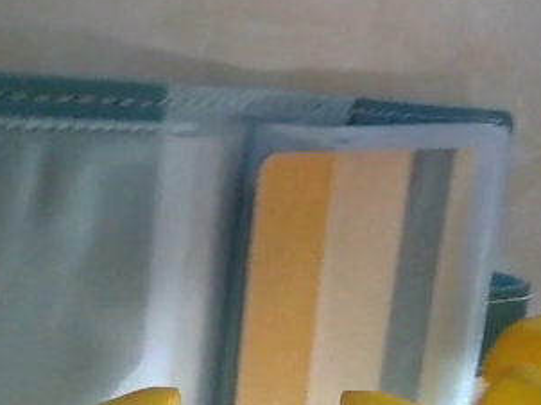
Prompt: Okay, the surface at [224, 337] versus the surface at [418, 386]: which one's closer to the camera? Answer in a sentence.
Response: The nearer one is the surface at [224, 337].

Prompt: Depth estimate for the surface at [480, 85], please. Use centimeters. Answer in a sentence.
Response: I'd estimate 16.5 cm.

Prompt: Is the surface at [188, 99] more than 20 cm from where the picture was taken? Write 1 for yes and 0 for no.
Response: 0

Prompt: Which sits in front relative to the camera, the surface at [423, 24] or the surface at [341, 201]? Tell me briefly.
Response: Going with the surface at [341, 201].

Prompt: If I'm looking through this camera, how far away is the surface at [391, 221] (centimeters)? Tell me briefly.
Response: Roughly 13.1 cm from the viewpoint.

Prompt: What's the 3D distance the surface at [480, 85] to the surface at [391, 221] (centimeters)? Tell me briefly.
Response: Close to 5.3 cm.

